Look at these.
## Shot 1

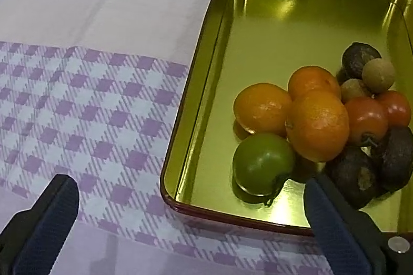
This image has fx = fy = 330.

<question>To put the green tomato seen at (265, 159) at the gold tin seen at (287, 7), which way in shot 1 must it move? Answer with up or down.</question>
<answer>Up</answer>
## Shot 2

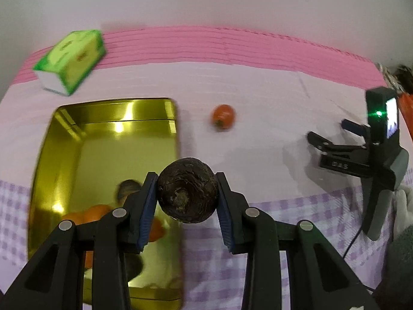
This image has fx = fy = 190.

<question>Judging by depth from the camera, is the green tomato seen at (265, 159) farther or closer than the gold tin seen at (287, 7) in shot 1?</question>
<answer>Closer</answer>
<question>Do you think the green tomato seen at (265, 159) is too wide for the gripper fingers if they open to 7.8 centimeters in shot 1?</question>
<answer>No</answer>
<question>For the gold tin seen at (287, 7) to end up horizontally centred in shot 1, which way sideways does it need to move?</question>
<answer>Left</answer>
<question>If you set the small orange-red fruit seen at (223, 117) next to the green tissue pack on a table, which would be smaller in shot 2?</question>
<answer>The small orange-red fruit</answer>
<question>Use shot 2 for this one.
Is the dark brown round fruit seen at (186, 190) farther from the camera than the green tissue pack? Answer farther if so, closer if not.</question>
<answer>Closer</answer>
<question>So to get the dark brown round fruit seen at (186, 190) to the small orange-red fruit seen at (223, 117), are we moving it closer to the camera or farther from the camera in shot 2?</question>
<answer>Farther</answer>
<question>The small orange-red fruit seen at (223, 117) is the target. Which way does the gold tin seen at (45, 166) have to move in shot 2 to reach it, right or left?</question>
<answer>Right</answer>
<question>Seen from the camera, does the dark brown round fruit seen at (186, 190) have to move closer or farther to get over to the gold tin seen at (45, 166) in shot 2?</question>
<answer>Farther</answer>
